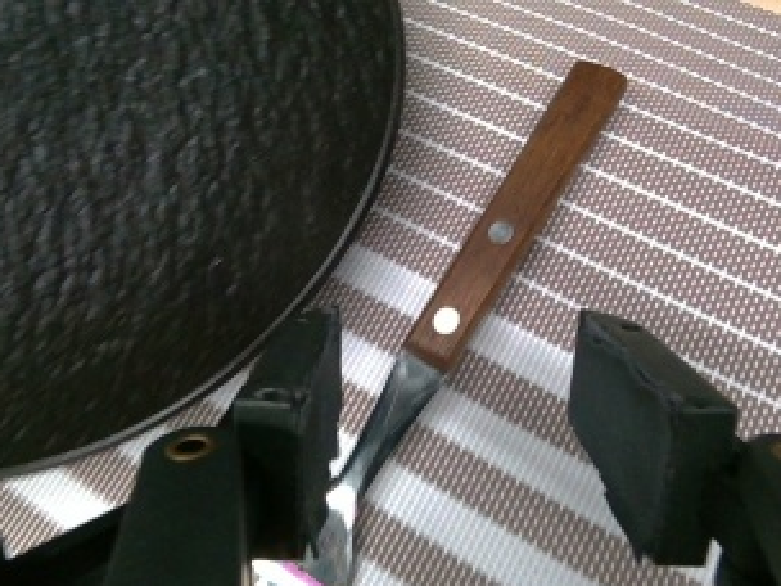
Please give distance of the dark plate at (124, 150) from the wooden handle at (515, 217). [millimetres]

That's roughly 116 millimetres.

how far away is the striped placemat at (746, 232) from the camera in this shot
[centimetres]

It's about 15 centimetres away.

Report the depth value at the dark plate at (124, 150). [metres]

The dark plate at (124, 150) sits about 0.17 metres away.

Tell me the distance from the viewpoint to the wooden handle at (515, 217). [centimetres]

Estimated at 15 centimetres.

